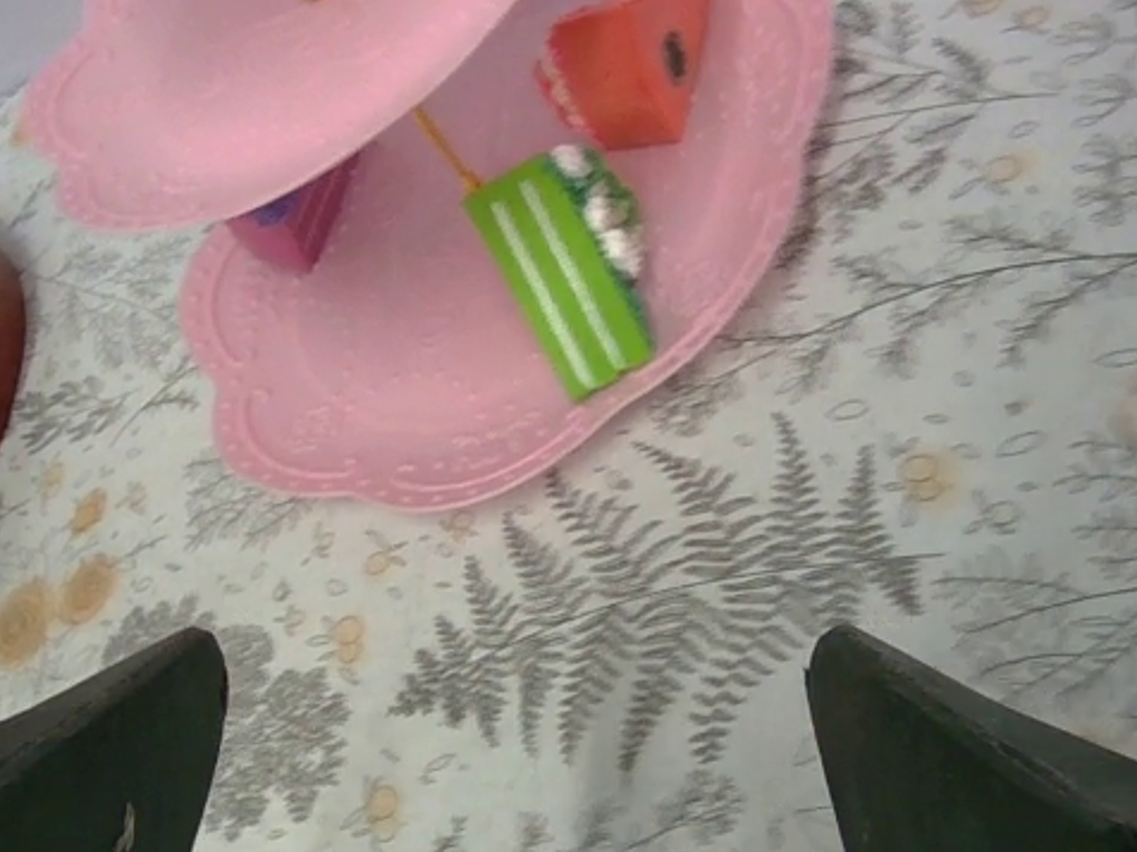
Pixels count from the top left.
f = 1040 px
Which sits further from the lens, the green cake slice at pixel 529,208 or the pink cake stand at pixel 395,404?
pink cake stand
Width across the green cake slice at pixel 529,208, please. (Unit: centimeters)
3.9
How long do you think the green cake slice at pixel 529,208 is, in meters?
0.070
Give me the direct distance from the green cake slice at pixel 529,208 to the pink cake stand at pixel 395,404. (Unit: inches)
3.5
